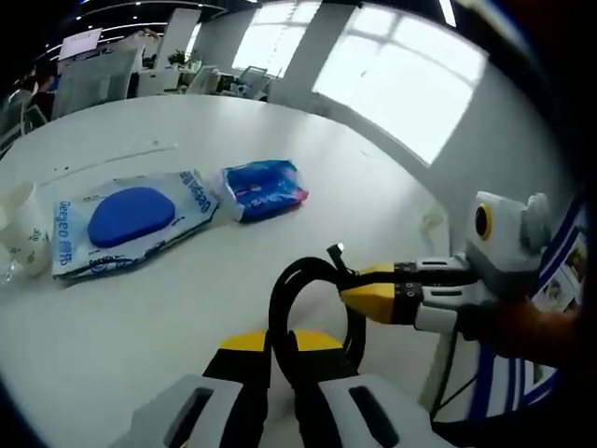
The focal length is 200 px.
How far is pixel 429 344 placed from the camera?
0.722ft

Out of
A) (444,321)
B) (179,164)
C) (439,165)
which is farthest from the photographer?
(439,165)

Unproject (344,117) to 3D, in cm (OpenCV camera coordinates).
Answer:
(60.8, -134.8, 190.4)

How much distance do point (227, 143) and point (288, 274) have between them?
0.324 meters

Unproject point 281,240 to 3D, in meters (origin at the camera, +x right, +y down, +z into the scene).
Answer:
(-0.012, 0.005, 0.236)

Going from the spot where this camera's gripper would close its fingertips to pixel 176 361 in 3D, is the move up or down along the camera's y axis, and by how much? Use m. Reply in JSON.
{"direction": "down", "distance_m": 0.051}

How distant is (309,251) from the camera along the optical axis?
0.239m

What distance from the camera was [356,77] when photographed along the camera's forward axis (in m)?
1.619

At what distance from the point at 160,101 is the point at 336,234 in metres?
0.703

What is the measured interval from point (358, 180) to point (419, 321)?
1.312 ft

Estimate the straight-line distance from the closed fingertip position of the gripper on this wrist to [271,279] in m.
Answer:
0.076

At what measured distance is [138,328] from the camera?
11.8 cm

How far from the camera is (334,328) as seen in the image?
18.4 centimetres

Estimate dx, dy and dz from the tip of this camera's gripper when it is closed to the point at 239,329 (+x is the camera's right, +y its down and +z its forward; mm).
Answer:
(-43, 31, 30)

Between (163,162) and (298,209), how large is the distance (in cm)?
23.1

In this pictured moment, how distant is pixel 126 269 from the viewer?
0.143 metres

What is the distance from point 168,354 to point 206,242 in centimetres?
12.1

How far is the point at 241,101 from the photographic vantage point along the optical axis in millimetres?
607

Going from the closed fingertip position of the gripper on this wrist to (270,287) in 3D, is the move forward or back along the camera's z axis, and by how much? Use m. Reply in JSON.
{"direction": "forward", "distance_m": 0.068}

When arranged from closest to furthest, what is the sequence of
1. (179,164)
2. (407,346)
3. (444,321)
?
(444,321), (407,346), (179,164)

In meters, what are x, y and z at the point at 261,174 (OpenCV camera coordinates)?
(-0.042, -0.087, 0.268)

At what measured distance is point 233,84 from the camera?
2.010 metres

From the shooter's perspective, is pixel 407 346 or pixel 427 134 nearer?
pixel 407 346

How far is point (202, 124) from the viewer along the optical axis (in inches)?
14.89

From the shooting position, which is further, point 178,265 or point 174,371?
point 178,265

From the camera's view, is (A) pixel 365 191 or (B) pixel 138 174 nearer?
(B) pixel 138 174

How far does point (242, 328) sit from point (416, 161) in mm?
1974
